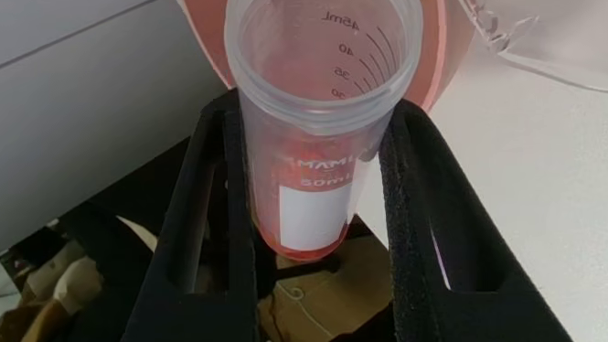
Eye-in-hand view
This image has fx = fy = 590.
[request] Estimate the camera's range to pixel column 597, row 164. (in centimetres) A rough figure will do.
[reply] 27
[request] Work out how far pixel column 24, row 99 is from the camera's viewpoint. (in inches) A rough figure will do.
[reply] 17
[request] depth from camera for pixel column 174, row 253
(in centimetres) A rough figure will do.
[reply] 9
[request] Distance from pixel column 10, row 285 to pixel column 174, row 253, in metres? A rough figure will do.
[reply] 2.40
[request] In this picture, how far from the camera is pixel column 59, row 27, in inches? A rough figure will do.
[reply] 15
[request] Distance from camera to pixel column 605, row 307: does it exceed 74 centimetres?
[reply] no
